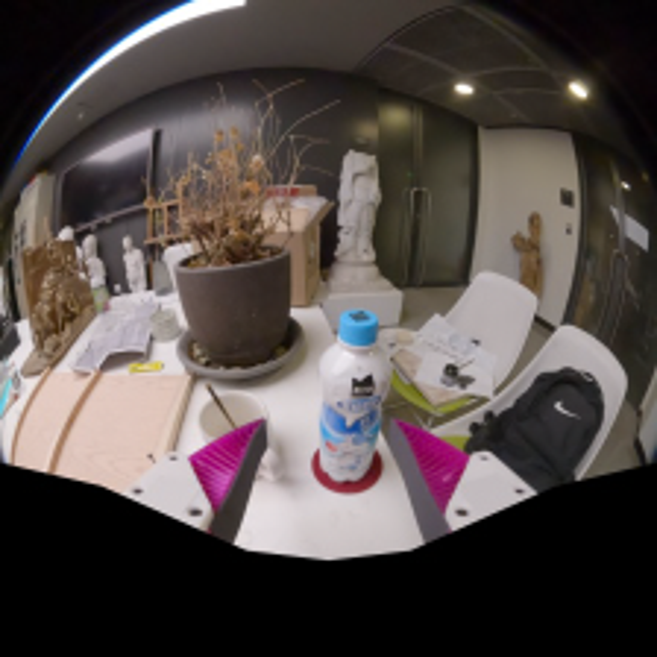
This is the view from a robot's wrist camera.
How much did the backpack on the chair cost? The photo doesn't show what the backpack cost, so I can't tell.
Can you tell how far point [394, 324] is from the camera? Use inches. The range from the camera to point [394, 324] is 93.0 inches.
How far off is the white table at [294, 514] from whoever took this picture? Use inches. Looking through the camera, the white table at [294, 514] is about 9.0 inches away.
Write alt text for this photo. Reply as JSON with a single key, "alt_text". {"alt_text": "Wide-angle view of a cluttered white table with a blue-capped bottle between two magenta gripper fingers, a potted dried plant, a cup and statues, with white chairs and a black backpack to the right."}
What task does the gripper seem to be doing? It seems to be either about to grasp the bottle on the table or to have just set it down.
How much is the distance from the white table at [294, 514] to the red coaster at [347, 485]? Use inches. The distance of the white table at [294, 514] from the red coaster at [347, 485] is about 2.9 inches.
